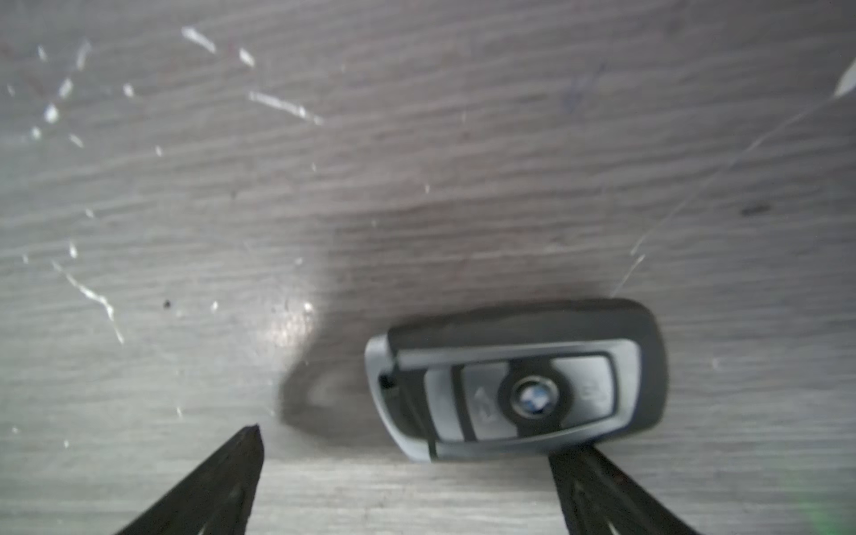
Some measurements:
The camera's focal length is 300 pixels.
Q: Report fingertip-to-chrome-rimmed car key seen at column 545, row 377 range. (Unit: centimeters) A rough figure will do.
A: 5 cm.
